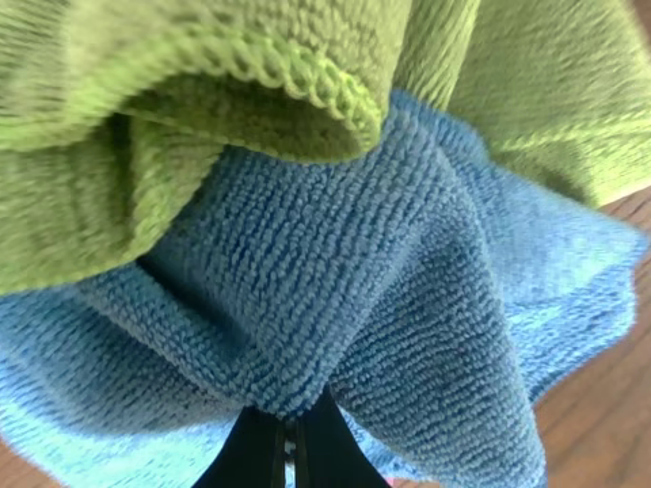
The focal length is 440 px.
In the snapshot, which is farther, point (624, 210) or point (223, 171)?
point (624, 210)

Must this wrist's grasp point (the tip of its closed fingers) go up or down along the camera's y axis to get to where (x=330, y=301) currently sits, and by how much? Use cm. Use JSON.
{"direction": "up", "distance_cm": 2.4}

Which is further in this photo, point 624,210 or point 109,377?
point 624,210

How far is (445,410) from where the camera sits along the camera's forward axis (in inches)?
3.48

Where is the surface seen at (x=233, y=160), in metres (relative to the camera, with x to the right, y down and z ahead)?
(-0.016, -0.015, 0.077)

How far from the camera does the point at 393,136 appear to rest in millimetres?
79

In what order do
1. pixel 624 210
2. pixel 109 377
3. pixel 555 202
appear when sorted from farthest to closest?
pixel 624 210 > pixel 555 202 > pixel 109 377

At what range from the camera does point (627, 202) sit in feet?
0.608

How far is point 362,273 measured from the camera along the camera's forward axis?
0.257 feet

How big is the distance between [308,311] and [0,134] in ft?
0.189

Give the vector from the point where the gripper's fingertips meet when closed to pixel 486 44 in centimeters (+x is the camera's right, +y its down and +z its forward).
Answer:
(4.6, -8.1, 1.0)

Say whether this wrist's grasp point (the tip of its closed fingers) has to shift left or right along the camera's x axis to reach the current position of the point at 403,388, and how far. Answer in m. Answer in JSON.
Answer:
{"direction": "right", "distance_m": 0.025}

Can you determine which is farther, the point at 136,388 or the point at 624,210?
the point at 624,210

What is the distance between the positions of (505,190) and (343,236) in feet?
0.165

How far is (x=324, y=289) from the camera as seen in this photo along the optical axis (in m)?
0.077

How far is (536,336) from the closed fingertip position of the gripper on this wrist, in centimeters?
9.7

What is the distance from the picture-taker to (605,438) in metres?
0.193

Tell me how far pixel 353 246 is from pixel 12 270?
2.21 inches

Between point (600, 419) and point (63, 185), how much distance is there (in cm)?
21.5

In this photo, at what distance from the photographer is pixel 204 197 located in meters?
0.078

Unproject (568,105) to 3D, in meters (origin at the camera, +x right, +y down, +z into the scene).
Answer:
(0.054, -0.031, 0.103)

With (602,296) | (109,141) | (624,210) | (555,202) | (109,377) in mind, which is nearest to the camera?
(109,141)

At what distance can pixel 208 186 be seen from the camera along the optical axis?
0.078 m

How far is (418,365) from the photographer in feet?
0.290

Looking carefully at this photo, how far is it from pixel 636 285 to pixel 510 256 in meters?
0.113

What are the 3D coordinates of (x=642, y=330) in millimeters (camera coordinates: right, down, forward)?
(128, 35, 191)

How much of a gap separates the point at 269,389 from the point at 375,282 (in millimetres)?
27
